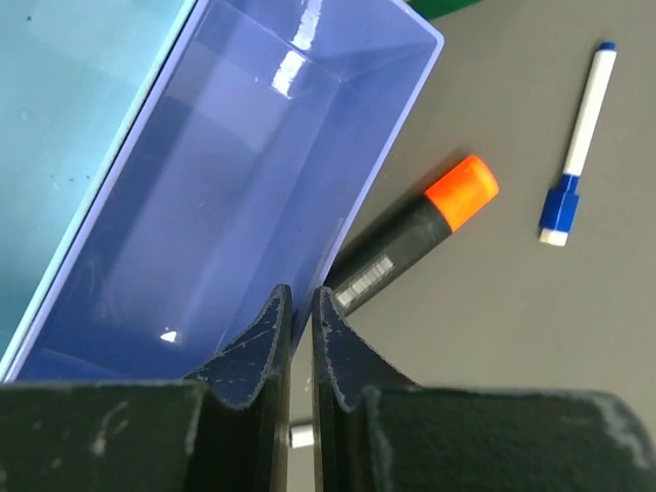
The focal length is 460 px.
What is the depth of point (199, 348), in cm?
20.6
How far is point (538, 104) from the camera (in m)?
0.245
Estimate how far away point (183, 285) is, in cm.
20.0
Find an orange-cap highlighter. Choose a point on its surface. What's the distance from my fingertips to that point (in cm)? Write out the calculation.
Where the fingertips would meet: at (302, 295), depth ≈ 14.9 cm
Orange-cap highlighter: at (367, 269), depth ≈ 22.7 cm
Forward = object depth - fingertip depth = 22.7 - 14.9 = 7.8 cm
Right of the fingertips ≈ 3.0 cm
Down from the fingertips ≈ -0.2 cm
Straight-line distance = sqrt(forward^2 + right^2 + down^2) = sqrt(7.8^2 + 3.0^2 + (-0.2)^2) = 8.4 cm
